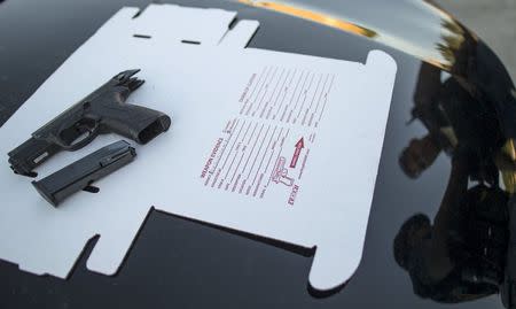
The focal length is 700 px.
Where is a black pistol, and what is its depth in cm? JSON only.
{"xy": [92, 124], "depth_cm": 81.8}
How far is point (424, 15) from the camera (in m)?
0.911
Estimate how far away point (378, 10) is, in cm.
90.8
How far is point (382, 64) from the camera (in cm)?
82.5
